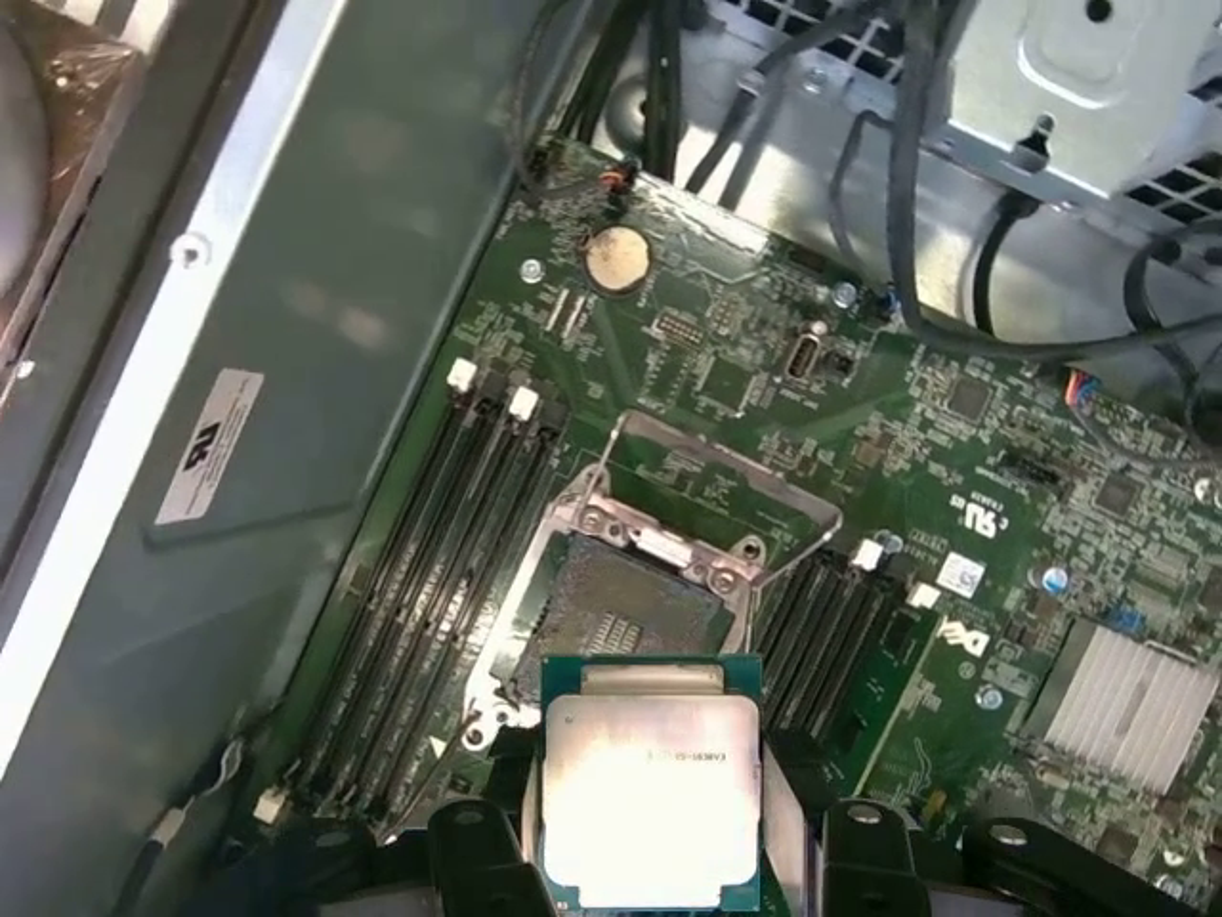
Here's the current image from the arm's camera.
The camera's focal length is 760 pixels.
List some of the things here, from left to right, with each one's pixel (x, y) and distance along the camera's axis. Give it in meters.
1. black memory slot: [367, 623]; 0.246 m
2. black memory slot: [428, 602]; 0.245 m
3. black memory slot: [443, 493]; 0.244 m
4. black cable: [518, 138]; 0.215 m
5. black memory slot: [529, 490]; 0.243 m
6. black cable: [661, 115]; 0.253 m
7. black memory slot: [783, 671]; 0.247 m
8. black cable: [787, 46]; 0.247 m
9. black memory slot: [837, 618]; 0.248 m
10. black cable: [850, 149]; 0.258 m
11. black memory slot: [865, 631]; 0.245 m
12. green motherboard: [934, 545]; 0.248 m
13. black cable: [953, 344]; 0.235 m
14. black cable: [1014, 207]; 0.251 m
15. black cable: [1085, 419]; 0.240 m
16. silver heatsink: [1112, 702]; 0.240 m
17. black cable: [1142, 314]; 0.235 m

